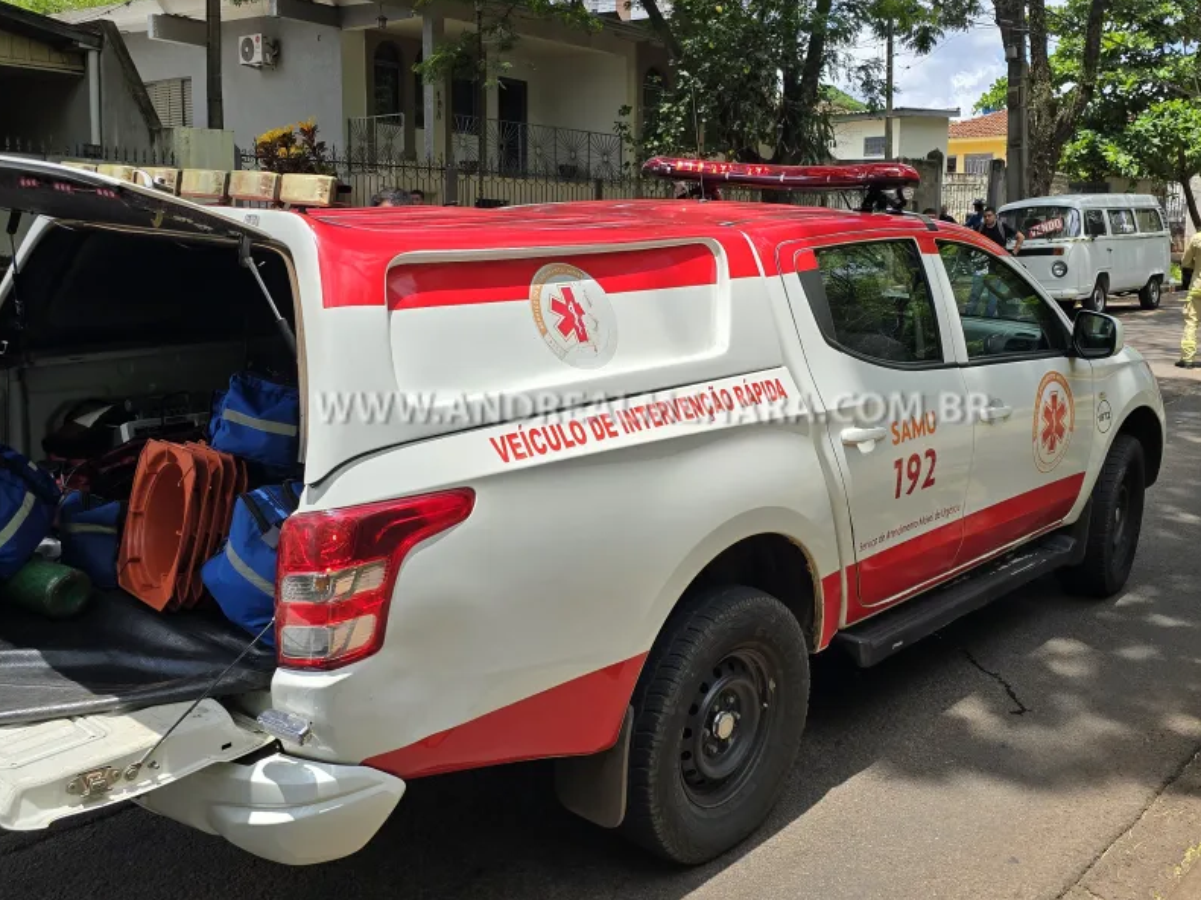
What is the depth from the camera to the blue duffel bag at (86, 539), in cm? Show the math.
Opposite edges: (95, 497), (95, 586)
Real size parallel to the image plane ≈ 24.9 cm
Size in pixels = 586 − 497 = 89 px
Focal length ≈ 1170 px
Distance = focal length × real size / size in pixels = 1170 × 24.9 / 89 = 327.3 cm
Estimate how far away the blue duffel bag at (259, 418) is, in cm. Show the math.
Opposite edges: (253, 375), (253, 464)
Real size parallel to the image plane ≈ 24.4 cm
Size in pixels = 464 − 375 = 89 px
Distance = focal length × real size / size in pixels = 1170 × 24.4 / 89 = 320.8 cm
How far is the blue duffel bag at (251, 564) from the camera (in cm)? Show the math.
Opposite edges: (295, 482), (265, 645)
Real size parallel to the image plane ≈ 39.8 cm
Size in pixels = √((295 − 265)² + (645 − 482)²) = 166 px
Distance = focal length × real size / size in pixels = 1170 × 39.8 / 166 = 280.5 cm
